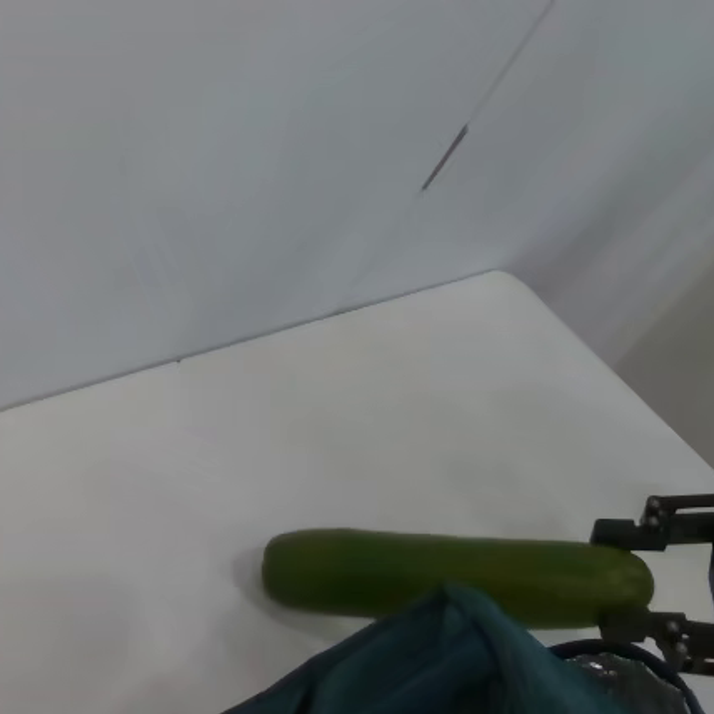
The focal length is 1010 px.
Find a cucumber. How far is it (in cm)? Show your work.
Location: (336, 571)
Endpoints: (262, 568), (653, 590)
Span in the image = √((653 - 262)² + (590 - 568)²) = 392 px
Physical span ≈ 17.5 cm
Distance = focal length · physical span / span in the image = 1010 · 17.5 / 392 = 45.1 cm
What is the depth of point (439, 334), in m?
0.708
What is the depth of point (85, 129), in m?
0.355
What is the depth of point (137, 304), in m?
0.474
